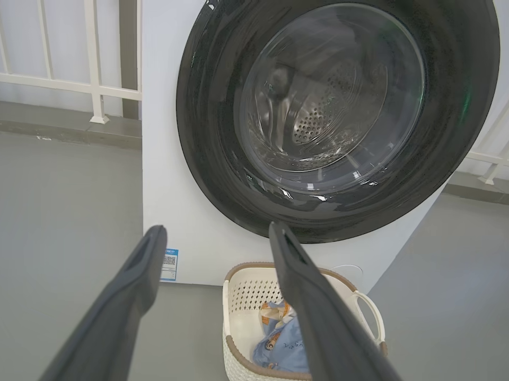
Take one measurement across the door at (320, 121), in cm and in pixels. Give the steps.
Real size ≈ 46.8 cm
Edge pixels: (177, 121), (483, 121)
Size in pixels = 483 - 177 = 306 px
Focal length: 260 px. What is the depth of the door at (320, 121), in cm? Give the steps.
Distance = focal length × real size / size in pixels = 260 × 46.8 / 306 = 39.8 cm
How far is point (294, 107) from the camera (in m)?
0.453
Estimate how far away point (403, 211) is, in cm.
47.6
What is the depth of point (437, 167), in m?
0.434
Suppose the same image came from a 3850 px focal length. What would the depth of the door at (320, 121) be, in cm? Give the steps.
Distance = focal length × real size / size in pixels = 3850 × 46.8 / 306 = 588.8 cm
